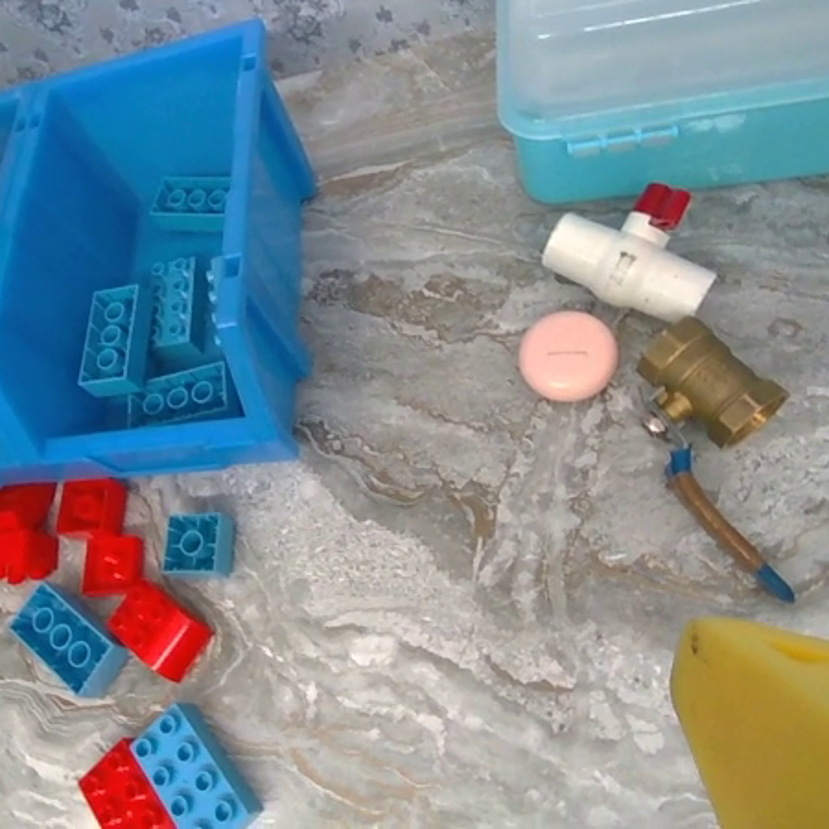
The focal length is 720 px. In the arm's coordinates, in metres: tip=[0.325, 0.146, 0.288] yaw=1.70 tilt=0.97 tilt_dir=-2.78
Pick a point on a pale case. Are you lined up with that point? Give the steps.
Pale case: at (697, 56)
Where the gripper would land, going straight down: (520, 736)
Gap right in the image ≈ 0.128 m
Gap up in the image ≈ 0.269 m
Image right, in the arm's axes = (cos(yaw), sin(yaw)) = (cos(1.70), sin(1.70)) = (-0.129, 0.992)
Image up, in the arm's axes = (-sin(yaw), cos(yaw)) = (-0.992, -0.129)
Move = gap right × image right + gap up × image up = 0.128 × (-0.129, 0.992) + 0.269 × (-0.992, -0.129) = (-0.283, 0.092) m
Goal = tip + move = (0.325, 0.146) + (-0.283, 0.092) = (0.042, 0.238) m
Distance to move = √((-0.283)² + 0.092²) = 0.298 m
Lined up (within 0.02 m)? 0.298 ≥ 0.02, so no
